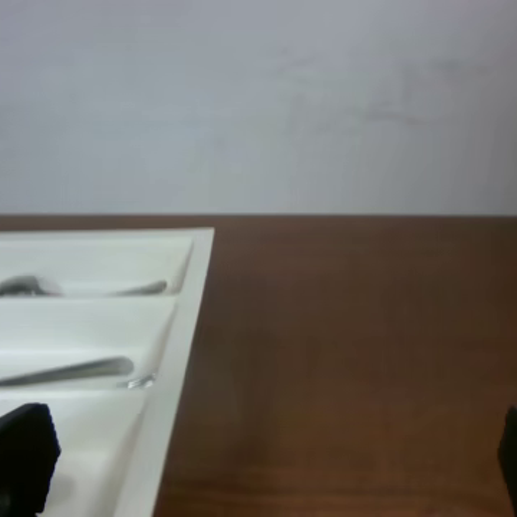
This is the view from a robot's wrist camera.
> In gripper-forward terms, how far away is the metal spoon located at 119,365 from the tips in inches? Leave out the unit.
9.0
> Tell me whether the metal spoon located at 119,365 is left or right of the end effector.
left
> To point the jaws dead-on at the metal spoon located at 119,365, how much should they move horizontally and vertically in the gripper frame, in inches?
4.9 to the left / 6.4 down
